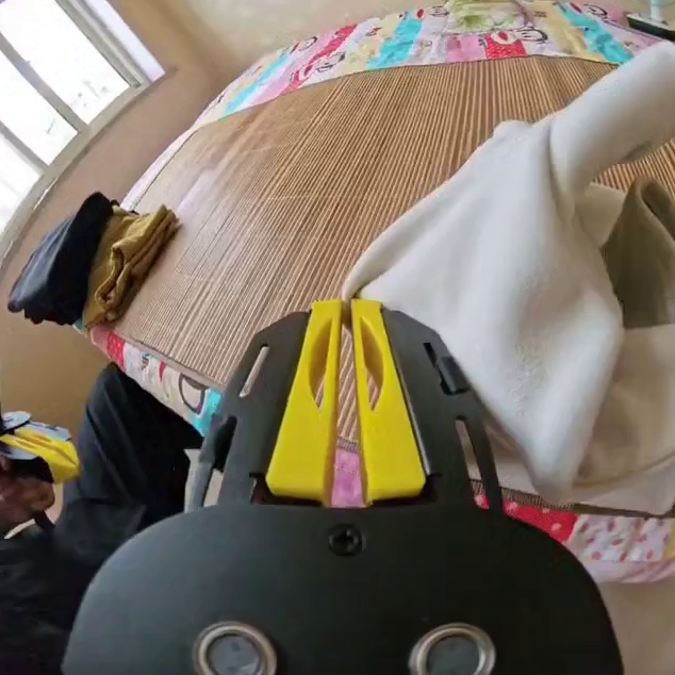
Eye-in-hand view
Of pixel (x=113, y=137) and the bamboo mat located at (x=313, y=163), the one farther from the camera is pixel (x=113, y=137).
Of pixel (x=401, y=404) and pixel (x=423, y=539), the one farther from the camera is pixel (x=401, y=404).
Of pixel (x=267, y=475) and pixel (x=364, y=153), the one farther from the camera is pixel (x=364, y=153).
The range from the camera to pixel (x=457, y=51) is 49.0cm.
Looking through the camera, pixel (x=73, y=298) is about 58.9cm away.
